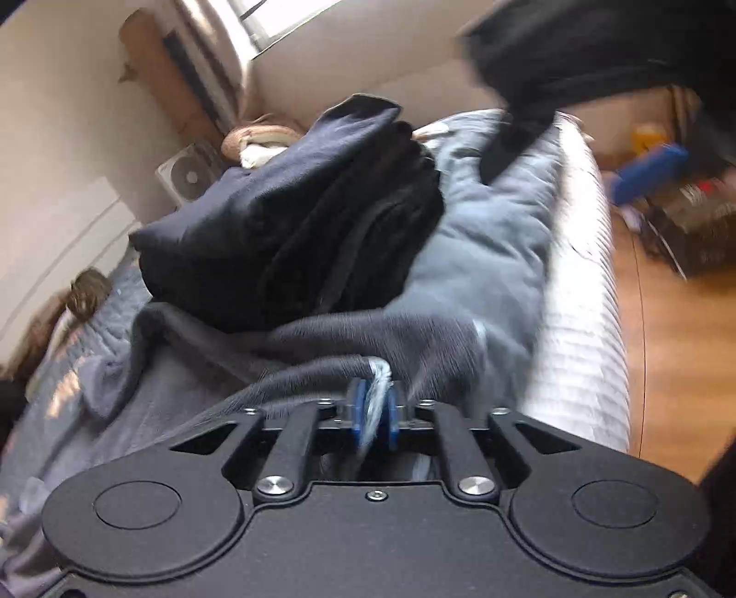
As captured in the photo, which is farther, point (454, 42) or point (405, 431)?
point (454, 42)

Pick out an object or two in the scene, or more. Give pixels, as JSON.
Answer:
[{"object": "grey towel", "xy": [368, 340]}]

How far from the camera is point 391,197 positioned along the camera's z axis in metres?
0.251

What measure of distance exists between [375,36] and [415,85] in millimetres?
245

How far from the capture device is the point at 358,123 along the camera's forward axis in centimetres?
26.7

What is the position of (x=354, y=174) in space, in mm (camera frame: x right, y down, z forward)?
(-17, -96, 243)

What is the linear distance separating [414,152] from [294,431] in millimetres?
264

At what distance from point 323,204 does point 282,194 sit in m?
0.031

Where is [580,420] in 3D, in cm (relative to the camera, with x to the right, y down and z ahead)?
(10.4, 5.9, 14.7)

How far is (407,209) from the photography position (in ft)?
0.834

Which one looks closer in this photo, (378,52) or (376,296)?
(376,296)

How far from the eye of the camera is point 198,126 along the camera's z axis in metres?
1.506

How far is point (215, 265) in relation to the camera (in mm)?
255

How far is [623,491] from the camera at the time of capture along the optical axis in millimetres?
46

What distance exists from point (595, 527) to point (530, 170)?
0.297 meters

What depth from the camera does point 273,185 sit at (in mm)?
204

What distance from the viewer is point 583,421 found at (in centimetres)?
14.6

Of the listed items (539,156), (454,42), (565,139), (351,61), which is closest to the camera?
(539,156)
